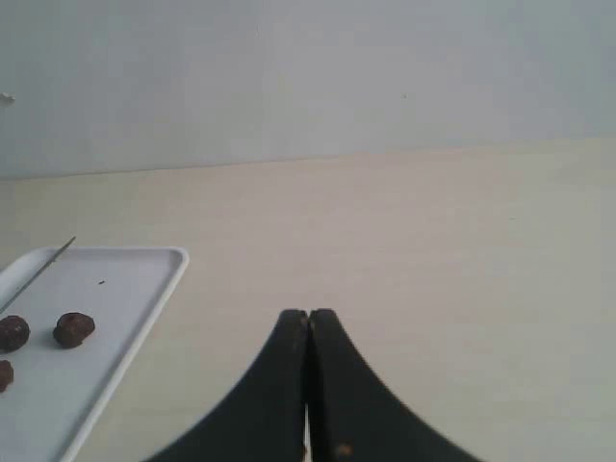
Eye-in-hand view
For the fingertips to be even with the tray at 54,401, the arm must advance 18.1 centimetres.
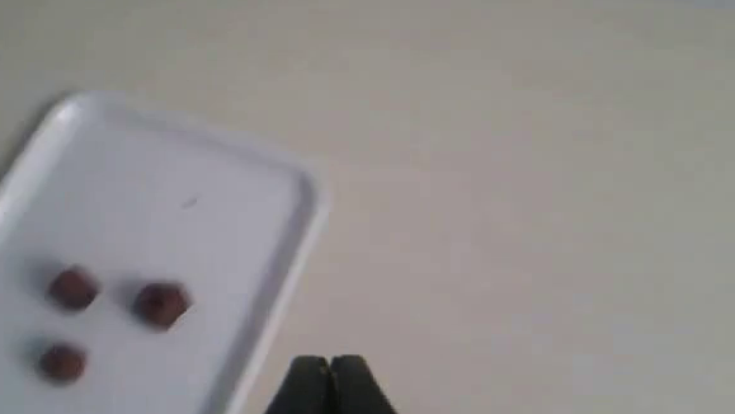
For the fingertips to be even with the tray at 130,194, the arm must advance 28.3 centimetres.
